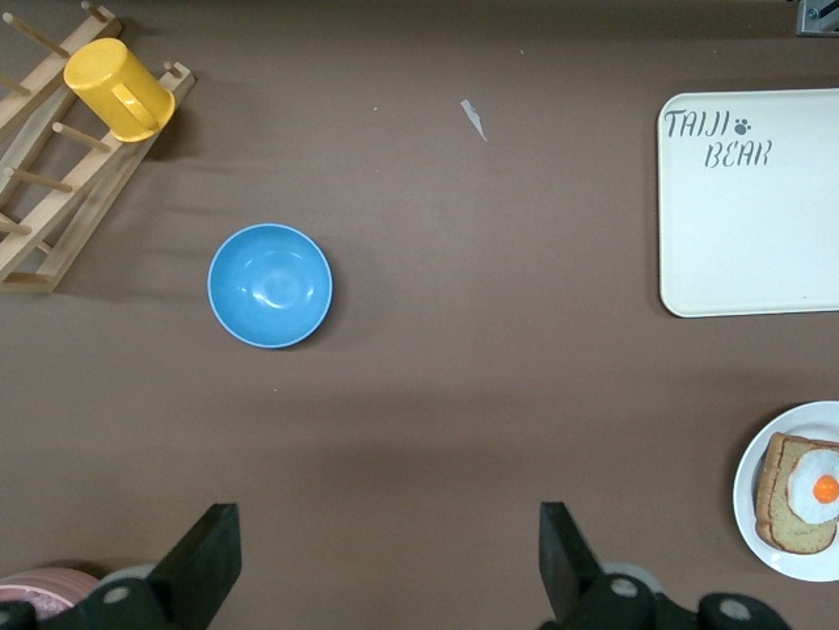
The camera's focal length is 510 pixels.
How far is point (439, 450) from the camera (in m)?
0.616
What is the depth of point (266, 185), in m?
0.593
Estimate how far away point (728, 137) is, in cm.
60.3
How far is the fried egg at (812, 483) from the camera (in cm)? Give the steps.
Actual size ~ 8.9 cm
Endpoints: (812, 450), (812, 524)
Size in the image = 524 - 450 = 74 px
Depth = focal length * actual size / size in the image = 510 * 8.9 / 74 = 61.3 cm
